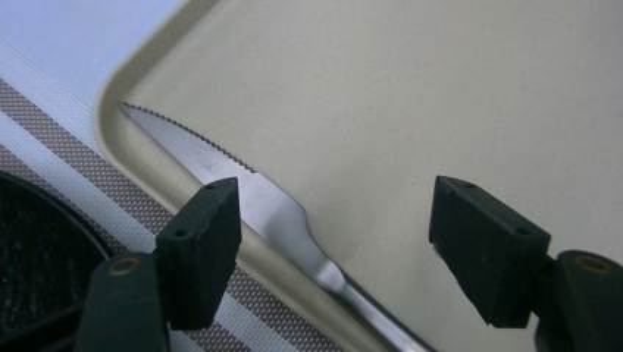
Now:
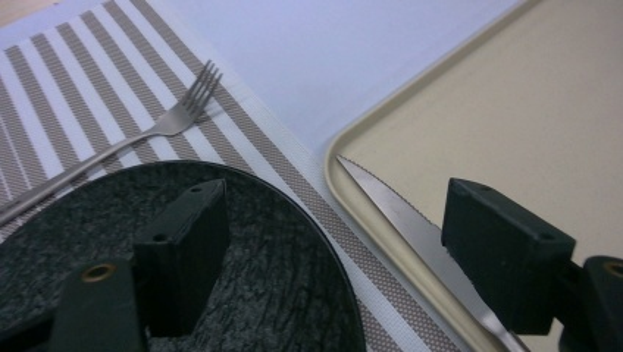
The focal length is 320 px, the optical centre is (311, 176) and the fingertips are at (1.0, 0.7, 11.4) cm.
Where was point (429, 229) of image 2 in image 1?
[250, 179]
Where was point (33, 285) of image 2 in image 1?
out of view
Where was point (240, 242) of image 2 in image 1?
out of view
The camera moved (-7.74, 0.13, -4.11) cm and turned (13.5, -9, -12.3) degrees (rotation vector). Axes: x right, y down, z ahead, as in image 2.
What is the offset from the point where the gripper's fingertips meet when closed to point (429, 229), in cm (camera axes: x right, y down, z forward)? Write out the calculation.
Same point in image 1: (250, 179)
Lens distortion: small
Without the rotation = (250, 179) rotated by (-13.5, 9, 12.3) degrees = (293, 247)
Parallax in x = 293 − 429 = -136 px
Pixels from centre = 293 − 311 = -18 px
Depth = (focal length × move right − pixels from centre × move ahead) / parallax = (320 × (-7.74) − (-18) × (-4.11)) / (-136) = (-2476.8 − 73.98) / (-136) = -2550.78 / (-136) = 18.8 cm
Right of the camera = (x − centre x) × depth / focal length = (429 − 311) × 18.8 / 320 = 6.9 cm
Down from the camera = (y − centre y) × depth / focal length = (229 − 176) × 18.8 / 320 = 3.1 cm
From the fingertips = (right, down, depth) − fingertips = (6.9, 3.1, 18.8) − (1.0, 0.7, 11.4) = (5.9, 2.4, 7.4) cm
If I closed now, would that point be between the fingertips? no
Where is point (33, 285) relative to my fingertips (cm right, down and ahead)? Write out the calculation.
Same point in image 1: out of view, so can't triangulate
Depth ≈ 17.3 cm
Right of the camera ≈ -15.2 cm
Down from the camera ≈ 6.0 cm
From the fingertips = (right, down, depth) − fingertips = (-15.2, 6.0, 17.3) − (1.0, 0.7, 11.4) = (-16.2, 5.3, 5.9) cm
If I closed now, would that point be between the fingertips? no
